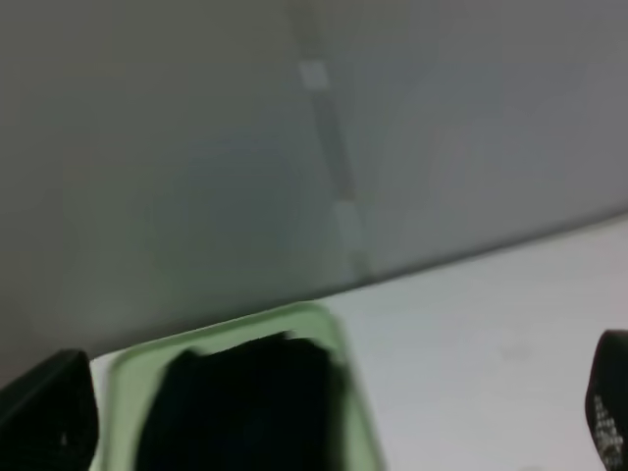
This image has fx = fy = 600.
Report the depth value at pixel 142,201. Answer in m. 0.576 metres
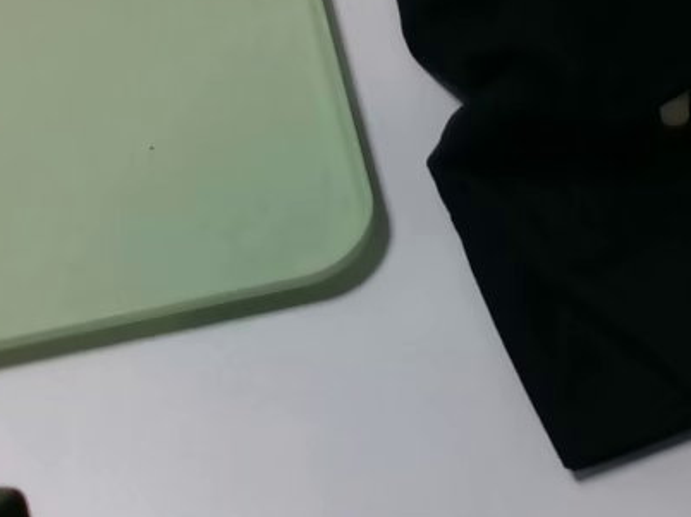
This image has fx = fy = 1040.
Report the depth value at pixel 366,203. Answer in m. 0.382 metres
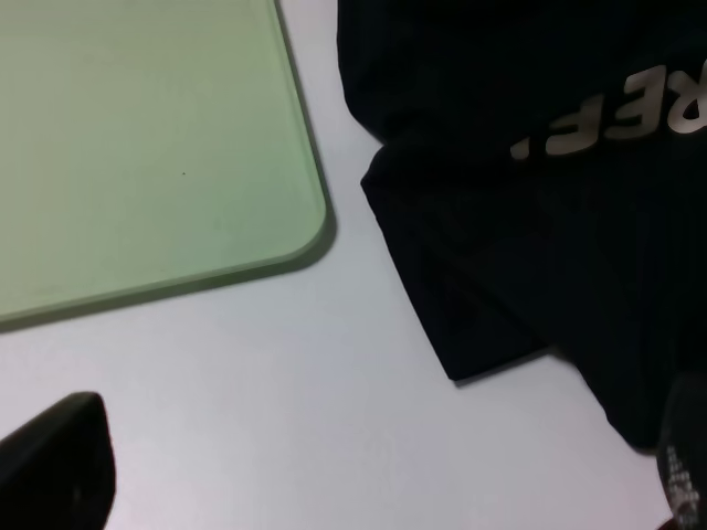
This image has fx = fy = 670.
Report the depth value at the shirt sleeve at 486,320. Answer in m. 0.334 metres
